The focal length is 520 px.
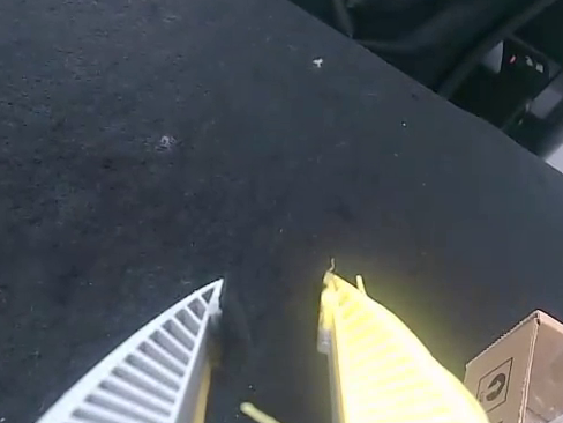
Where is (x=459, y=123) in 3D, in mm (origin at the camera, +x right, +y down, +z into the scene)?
(164, -81, 481)

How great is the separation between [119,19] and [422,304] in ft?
1.015

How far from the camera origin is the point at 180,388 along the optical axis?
8.3 cm

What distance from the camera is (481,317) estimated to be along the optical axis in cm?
32.6

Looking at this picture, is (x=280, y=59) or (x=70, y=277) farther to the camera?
(x=280, y=59)

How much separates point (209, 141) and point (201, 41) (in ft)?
0.400

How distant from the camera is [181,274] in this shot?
27.6 cm

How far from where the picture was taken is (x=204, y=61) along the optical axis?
0.410 meters

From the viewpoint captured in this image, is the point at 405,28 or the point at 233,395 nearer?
the point at 233,395

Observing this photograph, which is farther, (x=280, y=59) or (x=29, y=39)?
(x=280, y=59)

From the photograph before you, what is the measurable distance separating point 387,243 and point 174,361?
26.9 cm

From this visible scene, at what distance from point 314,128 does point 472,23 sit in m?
0.334

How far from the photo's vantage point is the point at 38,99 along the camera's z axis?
12.78 inches

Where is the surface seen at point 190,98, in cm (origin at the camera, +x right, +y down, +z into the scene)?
(-6.4, -8.0, 37.3)

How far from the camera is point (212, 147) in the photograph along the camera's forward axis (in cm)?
34.6

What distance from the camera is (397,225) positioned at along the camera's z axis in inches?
14.05

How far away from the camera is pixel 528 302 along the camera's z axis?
13.73 inches
